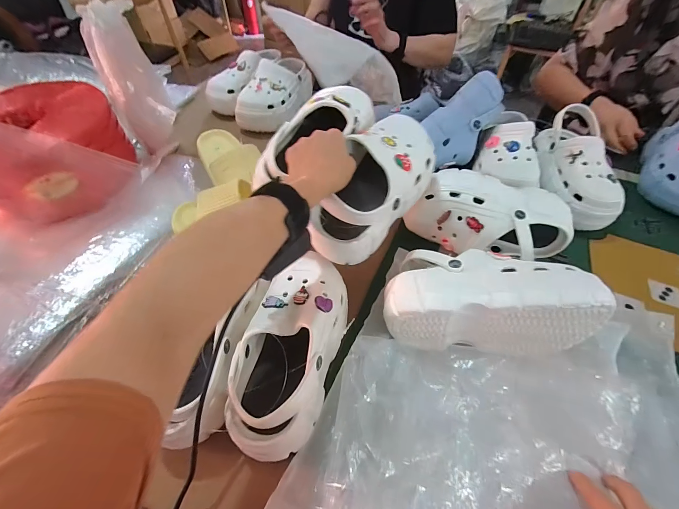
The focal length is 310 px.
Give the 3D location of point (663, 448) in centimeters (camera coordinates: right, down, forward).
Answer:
(36.4, 21.8, 35.2)

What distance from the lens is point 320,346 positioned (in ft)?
1.140

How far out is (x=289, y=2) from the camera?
191.6cm

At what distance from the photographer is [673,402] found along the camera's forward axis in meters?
0.370

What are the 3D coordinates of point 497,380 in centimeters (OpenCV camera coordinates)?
(18.7, 14.9, 37.3)

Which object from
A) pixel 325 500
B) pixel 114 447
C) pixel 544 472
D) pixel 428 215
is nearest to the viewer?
pixel 114 447

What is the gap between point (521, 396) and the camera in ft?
1.200

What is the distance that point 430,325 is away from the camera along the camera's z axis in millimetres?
379

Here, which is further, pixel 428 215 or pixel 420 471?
pixel 428 215

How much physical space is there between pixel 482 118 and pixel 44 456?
2.309 feet

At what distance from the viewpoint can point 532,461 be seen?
0.333 meters

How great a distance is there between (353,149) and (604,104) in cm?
72.7

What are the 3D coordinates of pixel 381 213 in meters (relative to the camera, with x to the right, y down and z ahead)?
(0.050, -0.049, 0.375)

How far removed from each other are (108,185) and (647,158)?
1.102 meters

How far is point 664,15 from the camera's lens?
0.742 m

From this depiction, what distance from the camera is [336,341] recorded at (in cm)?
39.8

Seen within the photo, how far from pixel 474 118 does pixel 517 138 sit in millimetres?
88

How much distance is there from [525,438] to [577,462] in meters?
0.059

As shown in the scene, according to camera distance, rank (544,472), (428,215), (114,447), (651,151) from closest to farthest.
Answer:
(114,447) < (544,472) < (428,215) < (651,151)

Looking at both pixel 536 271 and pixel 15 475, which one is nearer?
pixel 15 475

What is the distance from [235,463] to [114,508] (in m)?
0.247

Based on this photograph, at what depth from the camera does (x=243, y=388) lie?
0.336 metres

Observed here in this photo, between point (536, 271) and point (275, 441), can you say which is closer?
point (275, 441)
